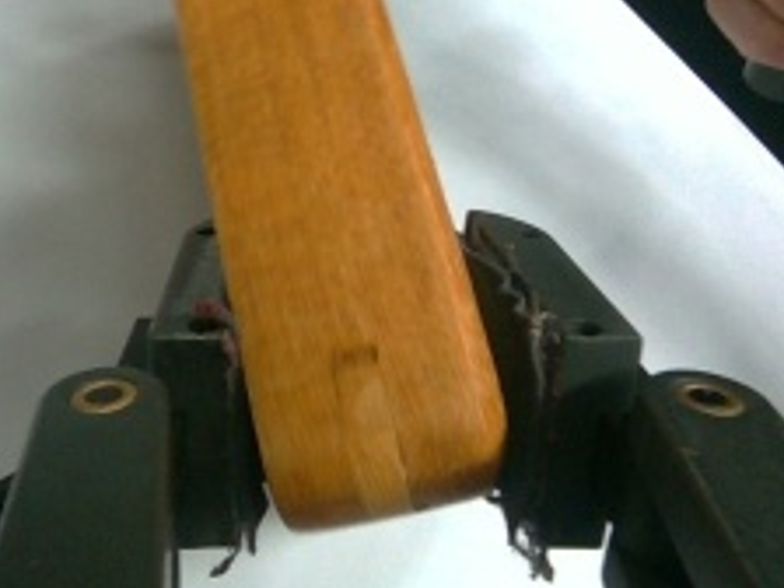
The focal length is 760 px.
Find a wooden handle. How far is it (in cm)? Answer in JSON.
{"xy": [376, 397], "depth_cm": 8.1}
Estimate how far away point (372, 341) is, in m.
0.082
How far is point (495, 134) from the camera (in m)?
0.280
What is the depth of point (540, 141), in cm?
29.2
